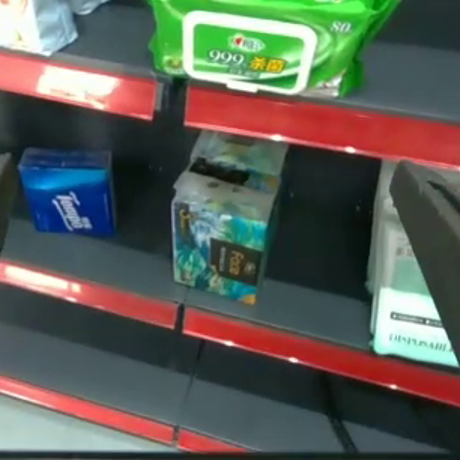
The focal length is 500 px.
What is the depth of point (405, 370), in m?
0.674
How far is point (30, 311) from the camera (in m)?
1.165
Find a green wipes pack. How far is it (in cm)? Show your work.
Position in the image: (266, 30)
Opposite edges: (156, 22), (371, 37)
Apparent size = sqrt((371 - 156)**2 + (37 - 22)**2) = 216 px
Actual size ~ 18.4 cm
Depth = focal length * actual size / apparent size = 500 * 18.4 / 216 = 42.6 cm
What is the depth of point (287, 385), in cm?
103.5
